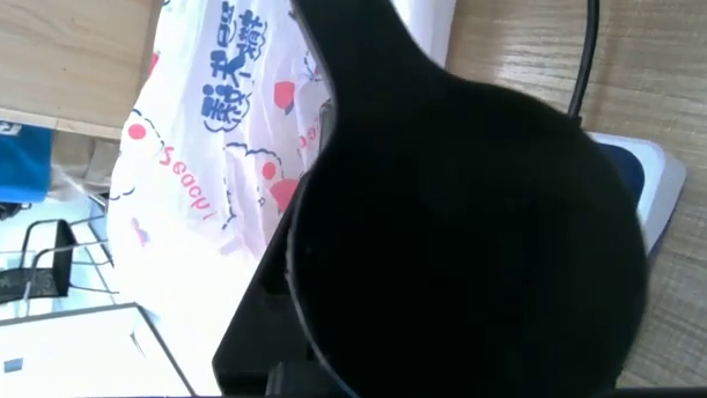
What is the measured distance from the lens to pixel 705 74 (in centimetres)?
16.5

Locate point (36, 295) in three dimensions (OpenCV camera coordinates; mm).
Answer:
(-1880, 573, 2233)

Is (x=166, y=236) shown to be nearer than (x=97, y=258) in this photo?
Yes

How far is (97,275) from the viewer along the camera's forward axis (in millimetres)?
2416

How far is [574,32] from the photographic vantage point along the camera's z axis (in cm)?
20.3

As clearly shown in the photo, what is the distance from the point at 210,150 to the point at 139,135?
0.188ft

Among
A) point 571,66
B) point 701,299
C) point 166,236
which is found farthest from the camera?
point 166,236

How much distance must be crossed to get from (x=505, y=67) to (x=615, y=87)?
61mm

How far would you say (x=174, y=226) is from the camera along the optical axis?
1.031ft

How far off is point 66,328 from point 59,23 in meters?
2.197

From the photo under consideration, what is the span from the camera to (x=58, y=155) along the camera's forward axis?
0.826 metres

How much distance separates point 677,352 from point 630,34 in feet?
0.491

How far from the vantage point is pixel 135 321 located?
7.695 ft

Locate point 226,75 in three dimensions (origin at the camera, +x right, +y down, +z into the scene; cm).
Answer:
(-10.4, -10.1, 30.9)

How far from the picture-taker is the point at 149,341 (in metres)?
2.212

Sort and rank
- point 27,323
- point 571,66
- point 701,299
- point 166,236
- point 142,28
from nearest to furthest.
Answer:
1. point 701,299
2. point 571,66
3. point 166,236
4. point 142,28
5. point 27,323

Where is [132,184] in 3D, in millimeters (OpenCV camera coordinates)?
(-163, -11, 278)

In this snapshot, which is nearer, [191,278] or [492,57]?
[492,57]

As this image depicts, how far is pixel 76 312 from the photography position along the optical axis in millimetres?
2216

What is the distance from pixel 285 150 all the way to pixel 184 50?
121mm

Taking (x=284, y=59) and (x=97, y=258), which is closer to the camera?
(x=284, y=59)

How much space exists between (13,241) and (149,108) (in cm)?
283.4

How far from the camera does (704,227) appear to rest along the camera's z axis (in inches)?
6.26
